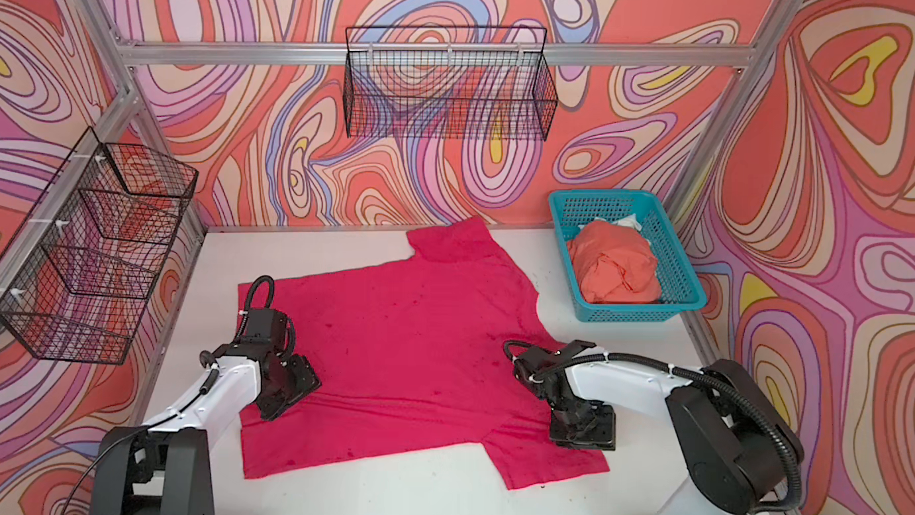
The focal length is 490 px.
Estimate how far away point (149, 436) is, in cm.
46.7
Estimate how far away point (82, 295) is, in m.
0.769
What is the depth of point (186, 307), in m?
1.102
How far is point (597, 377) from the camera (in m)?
0.625
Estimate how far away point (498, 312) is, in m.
1.068
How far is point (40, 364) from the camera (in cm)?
74.5
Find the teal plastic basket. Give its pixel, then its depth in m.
(568, 212), 1.207 m
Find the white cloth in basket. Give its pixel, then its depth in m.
(633, 225), 1.203 m
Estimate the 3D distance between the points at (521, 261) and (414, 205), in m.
0.306
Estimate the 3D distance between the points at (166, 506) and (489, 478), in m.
0.558
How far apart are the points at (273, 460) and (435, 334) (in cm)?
39.8
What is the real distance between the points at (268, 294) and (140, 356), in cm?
38.3
